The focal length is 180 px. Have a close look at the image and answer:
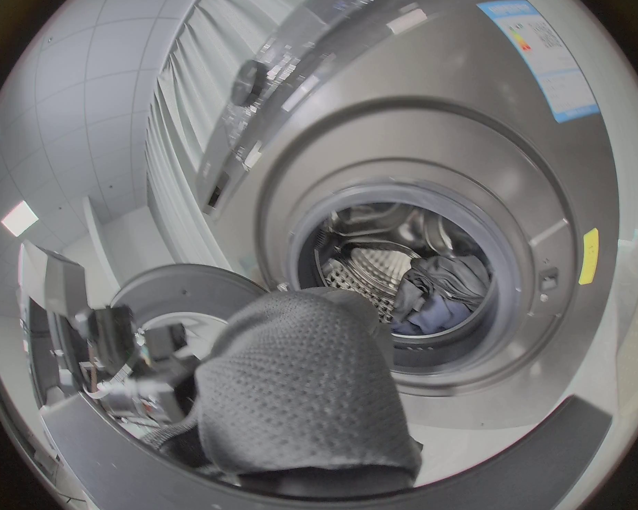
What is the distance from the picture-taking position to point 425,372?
233mm

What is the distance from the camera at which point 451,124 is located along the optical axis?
96 millimetres

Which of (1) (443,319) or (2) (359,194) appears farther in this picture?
(1) (443,319)

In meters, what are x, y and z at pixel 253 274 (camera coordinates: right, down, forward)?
(-0.141, 0.041, 0.374)

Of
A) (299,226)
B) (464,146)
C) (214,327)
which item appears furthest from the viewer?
(214,327)

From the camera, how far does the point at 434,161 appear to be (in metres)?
0.12

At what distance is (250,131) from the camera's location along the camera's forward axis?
0.19m

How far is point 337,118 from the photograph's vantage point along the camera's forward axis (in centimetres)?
13.9

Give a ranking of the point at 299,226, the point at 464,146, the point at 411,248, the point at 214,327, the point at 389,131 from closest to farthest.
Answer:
1. the point at 464,146
2. the point at 389,131
3. the point at 299,226
4. the point at 214,327
5. the point at 411,248

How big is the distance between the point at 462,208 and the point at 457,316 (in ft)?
0.85

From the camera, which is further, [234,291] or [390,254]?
[390,254]

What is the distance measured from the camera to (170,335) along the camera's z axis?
0.397 ft

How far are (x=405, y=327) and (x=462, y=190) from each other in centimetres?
30.3

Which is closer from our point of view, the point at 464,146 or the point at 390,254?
the point at 464,146

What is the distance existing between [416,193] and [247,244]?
0.29 metres

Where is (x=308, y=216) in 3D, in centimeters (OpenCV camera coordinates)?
(-1.3, -4.7, 21.5)

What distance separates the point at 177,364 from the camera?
0.368ft

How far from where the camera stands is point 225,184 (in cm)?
27.4

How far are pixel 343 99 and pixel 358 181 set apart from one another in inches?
3.08

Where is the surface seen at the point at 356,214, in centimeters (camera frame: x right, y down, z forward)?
(10.9, -11.8, 50.1)

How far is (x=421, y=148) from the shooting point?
120mm

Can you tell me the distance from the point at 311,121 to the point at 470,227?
0.577 ft

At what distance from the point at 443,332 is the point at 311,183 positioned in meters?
0.32
